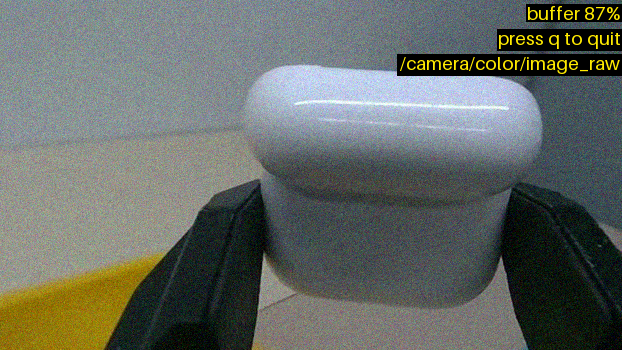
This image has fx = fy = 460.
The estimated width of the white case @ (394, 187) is 4.7cm.
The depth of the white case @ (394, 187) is 7.9cm.
